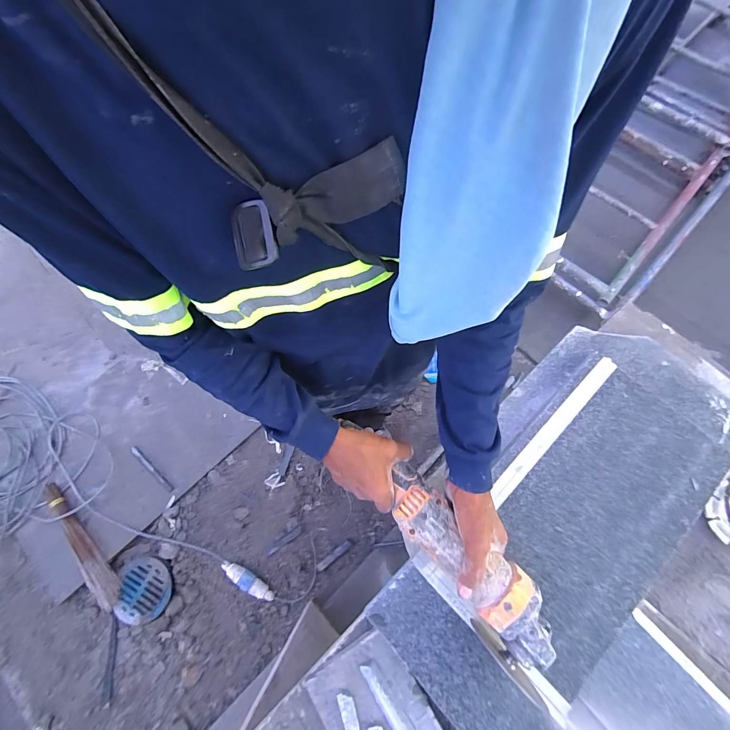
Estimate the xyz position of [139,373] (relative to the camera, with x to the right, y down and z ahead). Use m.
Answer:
(-0.853, 0.032, 1.351)

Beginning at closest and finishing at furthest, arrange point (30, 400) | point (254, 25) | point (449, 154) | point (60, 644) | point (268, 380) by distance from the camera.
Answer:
point (254, 25) < point (449, 154) < point (268, 380) < point (60, 644) < point (30, 400)

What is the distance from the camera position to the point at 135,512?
119.8 cm

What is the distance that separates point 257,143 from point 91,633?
1532mm

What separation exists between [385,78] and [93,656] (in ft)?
5.23

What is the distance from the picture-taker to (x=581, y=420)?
0.56 meters

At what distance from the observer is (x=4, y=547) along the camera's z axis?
1.17 m

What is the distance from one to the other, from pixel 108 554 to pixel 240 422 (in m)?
0.57

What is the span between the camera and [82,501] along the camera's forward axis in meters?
1.20

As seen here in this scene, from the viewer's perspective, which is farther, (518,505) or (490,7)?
(518,505)

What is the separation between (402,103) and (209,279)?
0.18 meters

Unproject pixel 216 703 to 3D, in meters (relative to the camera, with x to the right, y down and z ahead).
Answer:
(-0.430, 0.977, 1.031)

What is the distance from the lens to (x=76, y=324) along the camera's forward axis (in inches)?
51.85

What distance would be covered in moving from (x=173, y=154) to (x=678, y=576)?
77.7cm

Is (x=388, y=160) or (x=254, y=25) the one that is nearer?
(x=254, y=25)

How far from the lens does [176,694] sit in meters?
1.07

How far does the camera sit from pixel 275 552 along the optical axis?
1.19m

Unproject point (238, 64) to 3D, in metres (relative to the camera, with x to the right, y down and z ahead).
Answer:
(-0.054, -0.128, 0.152)

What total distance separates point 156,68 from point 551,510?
0.61 metres

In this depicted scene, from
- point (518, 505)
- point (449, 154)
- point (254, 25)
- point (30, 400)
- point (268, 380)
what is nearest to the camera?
point (254, 25)

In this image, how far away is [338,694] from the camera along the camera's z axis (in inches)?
18.41

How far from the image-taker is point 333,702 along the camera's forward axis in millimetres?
466

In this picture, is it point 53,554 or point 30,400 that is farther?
point 30,400
